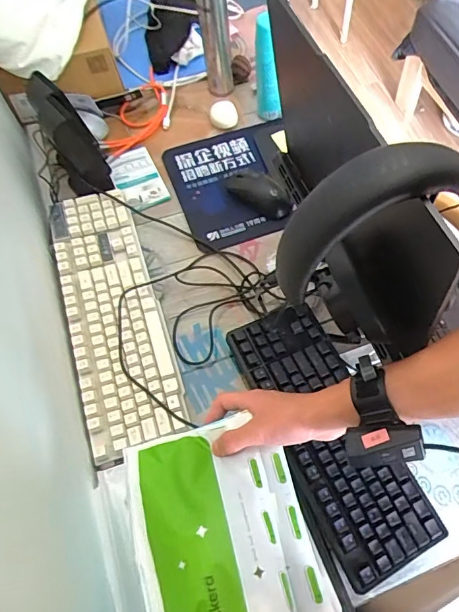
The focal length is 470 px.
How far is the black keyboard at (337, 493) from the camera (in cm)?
61.1
